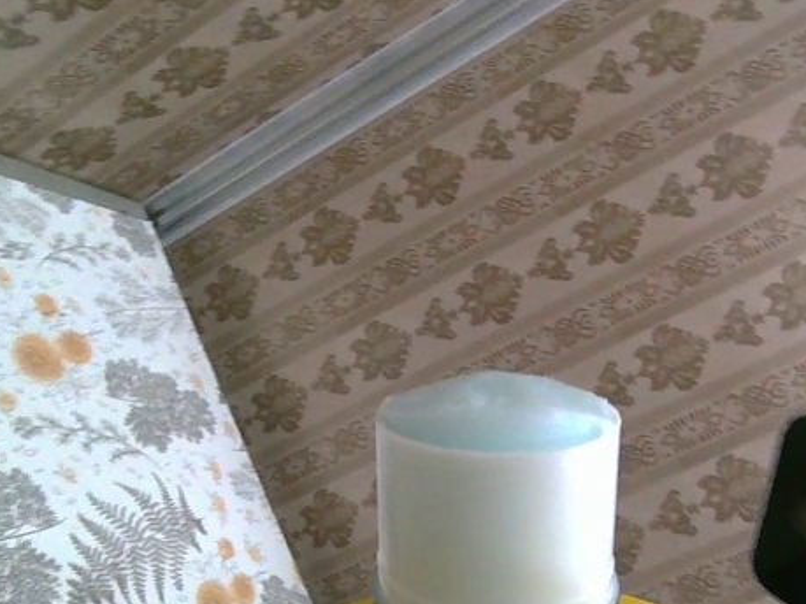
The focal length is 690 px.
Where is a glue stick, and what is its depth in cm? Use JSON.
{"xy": [496, 589], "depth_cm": 5.9}
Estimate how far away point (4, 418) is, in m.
0.464
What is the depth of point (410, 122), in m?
0.738
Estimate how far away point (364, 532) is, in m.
0.750
